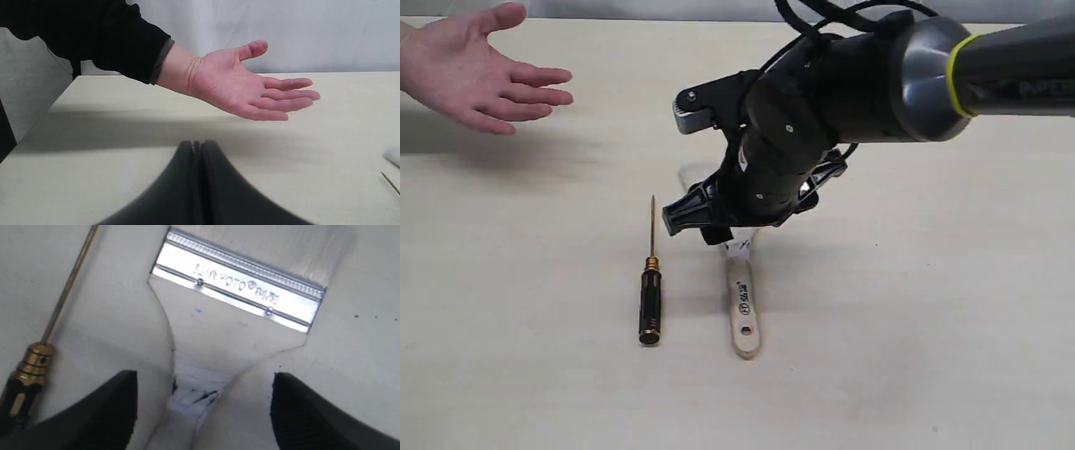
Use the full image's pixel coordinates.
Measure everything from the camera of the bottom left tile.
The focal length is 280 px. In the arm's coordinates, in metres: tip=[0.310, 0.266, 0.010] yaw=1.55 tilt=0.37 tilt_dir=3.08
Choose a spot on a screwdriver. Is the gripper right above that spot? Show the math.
Screwdriver: at (34, 355)
Where the gripper would land: (203, 376)
Error right in the picture ≈ -0.090 m
Error up in the picture ≈ 0.011 m
Picture right, in the arm's axes = (cos(yaw), sin(yaw)) = (cos(1.55), sin(1.55)) = (0.021, 1.000)
Picture up, in the arm's axes = (-sin(yaw), cos(yaw)) = (-1.000, 0.021)
Move = error right × picture right + error up × picture up = -0.090 × (0.021, 1.000) + 0.011 × (-1.000, 0.021) = (-0.013, -0.090) m
New position = tip + move = (0.310, 0.266) + (-0.013, -0.090) = (0.297, 0.176) m
Length of the move = √((-0.013)² + (-0.090)²) = 0.091 m
Lined up (within 0.02 m)? 0.091 ≥ 0.02, so no
